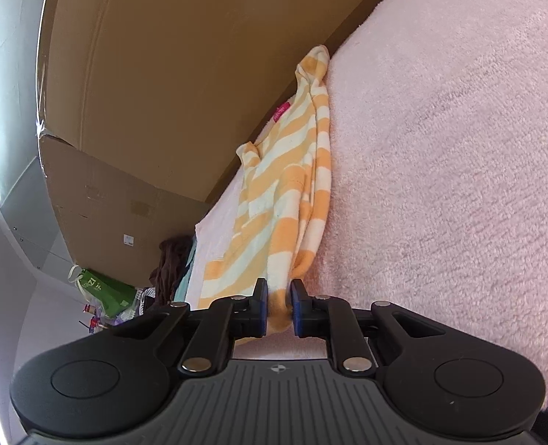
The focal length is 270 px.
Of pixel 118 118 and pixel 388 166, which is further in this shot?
pixel 118 118

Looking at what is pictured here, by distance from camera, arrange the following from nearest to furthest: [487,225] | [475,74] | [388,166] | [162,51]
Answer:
1. [487,225]
2. [475,74]
3. [388,166]
4. [162,51]

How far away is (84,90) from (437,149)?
23.07 inches

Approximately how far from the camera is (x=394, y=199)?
0.498ft

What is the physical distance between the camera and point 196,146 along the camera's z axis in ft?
1.780

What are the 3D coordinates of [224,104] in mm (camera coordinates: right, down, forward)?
(-92, -215, 463)

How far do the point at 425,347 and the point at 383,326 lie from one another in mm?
17

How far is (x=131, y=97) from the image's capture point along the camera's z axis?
0.433m

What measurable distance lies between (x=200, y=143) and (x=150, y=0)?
313mm

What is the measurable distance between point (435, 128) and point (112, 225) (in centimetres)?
91.8

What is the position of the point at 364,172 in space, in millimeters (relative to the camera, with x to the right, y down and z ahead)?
(65, -36, 190)

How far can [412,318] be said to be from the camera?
77mm

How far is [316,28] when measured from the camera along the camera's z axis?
1.118ft

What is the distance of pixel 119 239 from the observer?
864 millimetres

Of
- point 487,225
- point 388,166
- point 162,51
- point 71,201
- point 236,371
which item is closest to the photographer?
point 236,371

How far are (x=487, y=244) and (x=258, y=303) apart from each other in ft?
0.320

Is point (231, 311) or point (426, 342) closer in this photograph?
point (426, 342)

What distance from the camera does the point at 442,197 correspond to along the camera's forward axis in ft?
0.385

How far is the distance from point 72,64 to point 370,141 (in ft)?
1.778

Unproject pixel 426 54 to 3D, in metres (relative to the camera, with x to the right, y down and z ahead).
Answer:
(0.121, -0.134, 0.163)

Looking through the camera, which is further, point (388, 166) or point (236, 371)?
point (388, 166)

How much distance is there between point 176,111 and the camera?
46.9 centimetres

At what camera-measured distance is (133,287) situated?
124.5 centimetres
